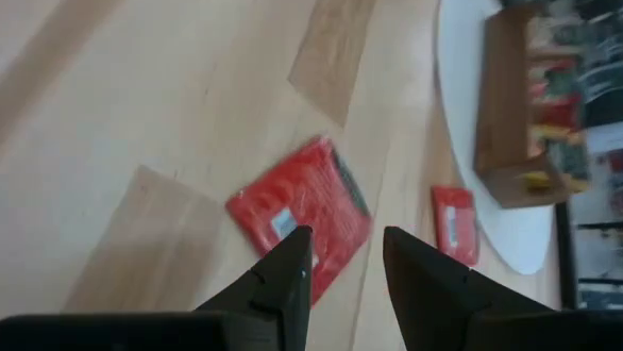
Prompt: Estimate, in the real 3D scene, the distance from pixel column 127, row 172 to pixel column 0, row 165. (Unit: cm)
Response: 3.2 cm

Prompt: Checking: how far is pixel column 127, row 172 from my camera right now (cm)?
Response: 11.9 cm

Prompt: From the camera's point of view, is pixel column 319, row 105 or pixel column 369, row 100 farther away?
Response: pixel column 369, row 100

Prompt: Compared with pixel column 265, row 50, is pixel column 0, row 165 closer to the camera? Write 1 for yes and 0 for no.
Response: 1

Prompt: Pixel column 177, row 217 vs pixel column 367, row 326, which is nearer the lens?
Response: pixel column 177, row 217

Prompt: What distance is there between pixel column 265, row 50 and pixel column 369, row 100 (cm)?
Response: 8.4 cm

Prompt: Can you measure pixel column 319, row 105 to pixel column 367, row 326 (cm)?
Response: 12.5 cm

